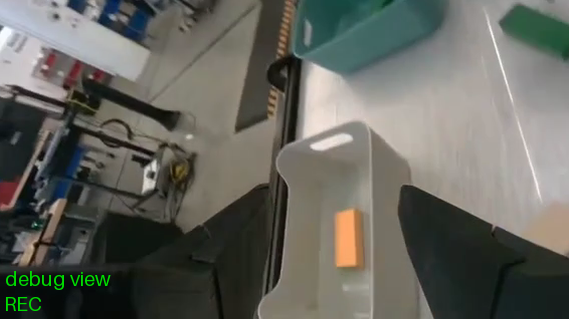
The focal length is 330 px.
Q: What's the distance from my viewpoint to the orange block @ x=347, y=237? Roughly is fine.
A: Around 14 inches.
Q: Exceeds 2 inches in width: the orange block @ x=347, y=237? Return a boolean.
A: false
